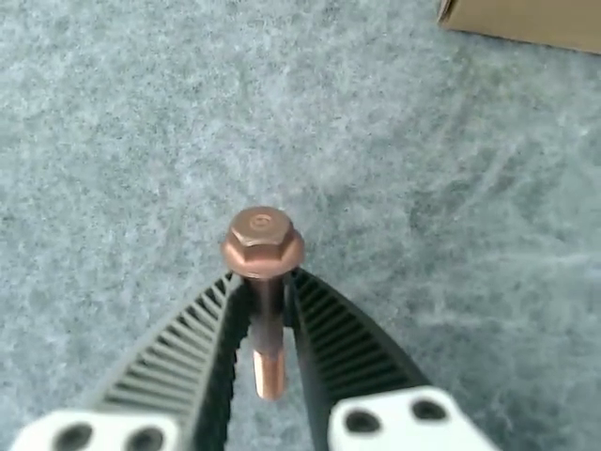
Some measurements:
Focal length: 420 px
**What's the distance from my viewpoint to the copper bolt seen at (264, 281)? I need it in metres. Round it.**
around 0.12 m

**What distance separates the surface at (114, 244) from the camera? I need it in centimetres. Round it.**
around 17 cm

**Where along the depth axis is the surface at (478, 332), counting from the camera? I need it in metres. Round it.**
around 0.15 m

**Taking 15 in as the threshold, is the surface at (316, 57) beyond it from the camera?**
no

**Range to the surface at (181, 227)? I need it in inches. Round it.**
around 6 in

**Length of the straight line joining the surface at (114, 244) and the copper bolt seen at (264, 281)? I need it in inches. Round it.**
around 3 in

